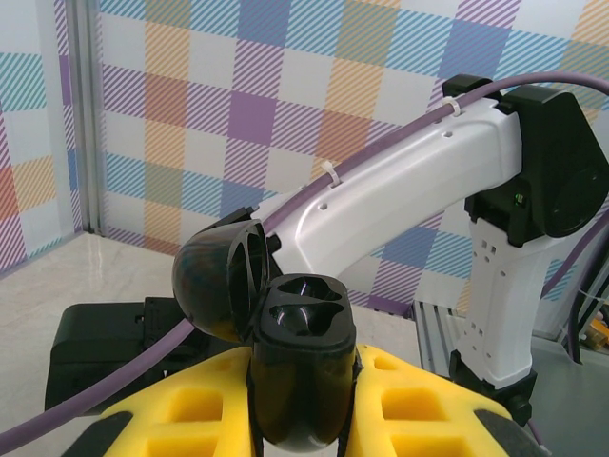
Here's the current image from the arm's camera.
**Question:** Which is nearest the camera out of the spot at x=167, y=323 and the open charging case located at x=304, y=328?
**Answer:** The nearer one is the open charging case located at x=304, y=328.

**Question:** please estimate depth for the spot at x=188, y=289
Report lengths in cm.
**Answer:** Looks like 8.2 centimeters.

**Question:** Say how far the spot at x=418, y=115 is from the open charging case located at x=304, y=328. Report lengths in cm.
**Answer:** Estimated: 64.3 centimeters.

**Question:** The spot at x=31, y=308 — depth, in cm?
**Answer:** Approximately 56.8 centimeters.

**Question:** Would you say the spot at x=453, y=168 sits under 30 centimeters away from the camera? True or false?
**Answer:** true

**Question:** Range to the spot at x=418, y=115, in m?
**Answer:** The spot at x=418, y=115 sits about 0.652 meters away.

